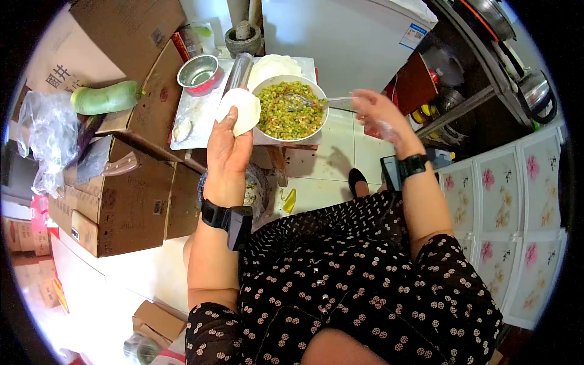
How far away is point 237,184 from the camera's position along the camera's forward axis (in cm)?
28.4

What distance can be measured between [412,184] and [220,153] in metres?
0.344

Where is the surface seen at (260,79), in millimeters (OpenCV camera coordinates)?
(-78, -317, 499)

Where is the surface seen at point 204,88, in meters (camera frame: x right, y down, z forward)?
(-0.224, -0.264, 0.432)

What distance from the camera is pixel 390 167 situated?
1.040 feet

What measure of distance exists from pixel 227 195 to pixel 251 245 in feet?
0.752

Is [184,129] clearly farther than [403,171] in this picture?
Yes

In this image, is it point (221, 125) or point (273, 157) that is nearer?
point (221, 125)

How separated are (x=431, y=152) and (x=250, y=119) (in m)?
0.893

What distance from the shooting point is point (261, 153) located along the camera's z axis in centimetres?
61.9

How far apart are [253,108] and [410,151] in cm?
29.8

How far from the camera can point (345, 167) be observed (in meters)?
0.907

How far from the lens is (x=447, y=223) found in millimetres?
236

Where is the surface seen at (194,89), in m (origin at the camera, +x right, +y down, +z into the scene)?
(-0.248, -0.257, 0.414)

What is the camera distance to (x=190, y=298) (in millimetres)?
246

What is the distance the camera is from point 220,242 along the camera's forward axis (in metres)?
0.273

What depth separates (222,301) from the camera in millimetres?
238

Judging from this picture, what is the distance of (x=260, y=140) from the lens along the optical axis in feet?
1.491

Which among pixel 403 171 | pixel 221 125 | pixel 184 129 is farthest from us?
pixel 184 129

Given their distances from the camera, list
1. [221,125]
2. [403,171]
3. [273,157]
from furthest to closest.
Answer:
[273,157], [403,171], [221,125]

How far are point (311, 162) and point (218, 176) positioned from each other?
0.672 metres

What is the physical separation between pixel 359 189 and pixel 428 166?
576mm
